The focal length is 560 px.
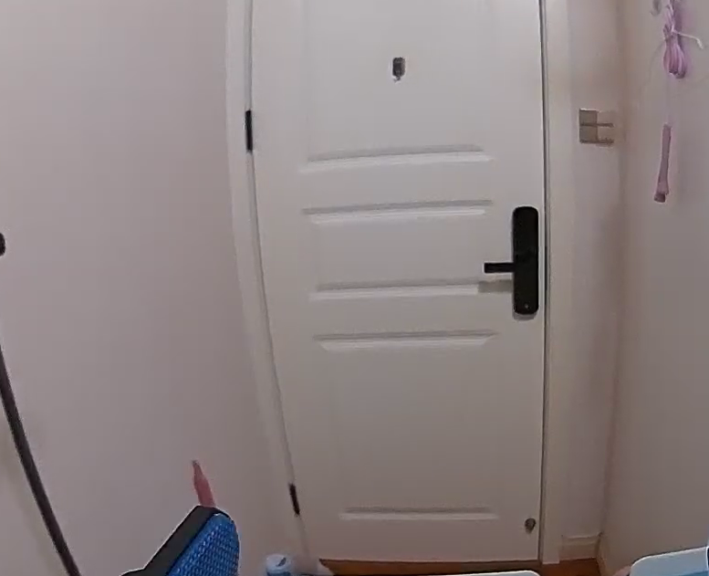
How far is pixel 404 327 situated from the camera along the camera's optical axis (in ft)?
4.584

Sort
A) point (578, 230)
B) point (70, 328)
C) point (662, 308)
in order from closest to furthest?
1. point (70, 328)
2. point (662, 308)
3. point (578, 230)

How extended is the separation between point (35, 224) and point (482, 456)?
3.962ft

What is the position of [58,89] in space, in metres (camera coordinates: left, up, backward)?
(0.465, 0.311, -0.740)

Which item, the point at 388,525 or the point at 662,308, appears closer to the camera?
the point at 662,308

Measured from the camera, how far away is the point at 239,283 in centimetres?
144.1

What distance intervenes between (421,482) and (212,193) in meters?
0.930

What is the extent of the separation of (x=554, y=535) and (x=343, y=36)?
4.872 feet

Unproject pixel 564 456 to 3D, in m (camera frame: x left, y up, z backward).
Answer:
(-0.563, -0.455, -1.397)

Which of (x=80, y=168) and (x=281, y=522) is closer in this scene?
(x=80, y=168)

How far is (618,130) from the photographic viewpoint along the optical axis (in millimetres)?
1228

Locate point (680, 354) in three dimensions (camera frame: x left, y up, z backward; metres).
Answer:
(-0.584, -0.110, -0.888)

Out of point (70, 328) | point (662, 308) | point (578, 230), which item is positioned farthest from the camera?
point (578, 230)

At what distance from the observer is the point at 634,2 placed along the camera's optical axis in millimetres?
1053

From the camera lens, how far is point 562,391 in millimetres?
1366

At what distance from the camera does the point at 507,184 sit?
4.277ft

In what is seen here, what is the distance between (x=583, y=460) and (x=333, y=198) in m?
0.965

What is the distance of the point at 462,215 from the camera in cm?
133.4

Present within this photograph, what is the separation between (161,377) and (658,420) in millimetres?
997

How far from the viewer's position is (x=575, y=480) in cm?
140.7

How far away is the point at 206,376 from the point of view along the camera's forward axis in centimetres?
123.5

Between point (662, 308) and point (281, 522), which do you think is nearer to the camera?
point (662, 308)

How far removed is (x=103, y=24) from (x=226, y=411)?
0.896 meters
